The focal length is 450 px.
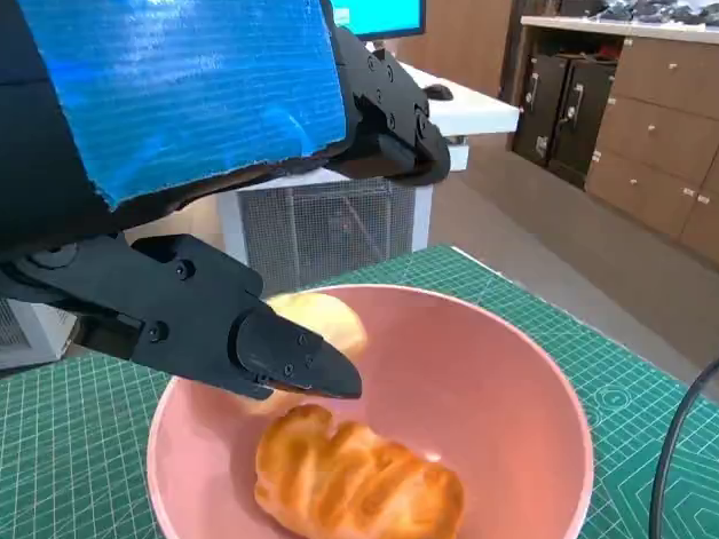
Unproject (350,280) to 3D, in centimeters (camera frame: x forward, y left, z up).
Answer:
(47.3, 0.9, -1.2)

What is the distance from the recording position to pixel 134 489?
271mm

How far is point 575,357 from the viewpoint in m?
0.369

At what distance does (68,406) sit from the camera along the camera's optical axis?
327mm

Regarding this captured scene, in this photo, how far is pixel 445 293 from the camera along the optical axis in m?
0.454

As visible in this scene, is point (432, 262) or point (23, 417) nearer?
point (23, 417)

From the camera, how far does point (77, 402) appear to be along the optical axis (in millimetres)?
331

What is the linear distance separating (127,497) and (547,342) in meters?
0.333

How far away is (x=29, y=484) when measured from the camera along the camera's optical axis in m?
0.273

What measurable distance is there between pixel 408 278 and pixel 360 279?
52 millimetres

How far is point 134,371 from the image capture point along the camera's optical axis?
0.362 m

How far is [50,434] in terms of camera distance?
30.5 cm

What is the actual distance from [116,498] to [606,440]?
0.315 m

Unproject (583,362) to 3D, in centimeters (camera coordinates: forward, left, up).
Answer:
(36.4, -18.3, -7.6)

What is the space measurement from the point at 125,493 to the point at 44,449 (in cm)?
7.5

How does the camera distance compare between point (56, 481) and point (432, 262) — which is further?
point (432, 262)
